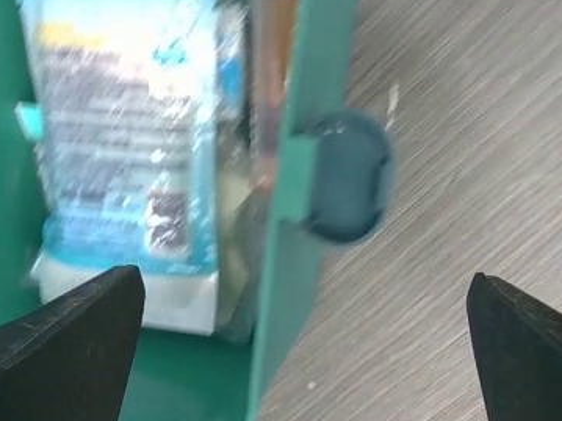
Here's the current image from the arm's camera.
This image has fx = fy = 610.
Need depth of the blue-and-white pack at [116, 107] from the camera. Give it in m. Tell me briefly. It's about 0.270 metres away.
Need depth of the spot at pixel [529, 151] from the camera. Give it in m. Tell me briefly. It's about 0.296 metres away.
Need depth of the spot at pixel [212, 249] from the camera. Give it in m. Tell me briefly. It's about 0.284 metres away.
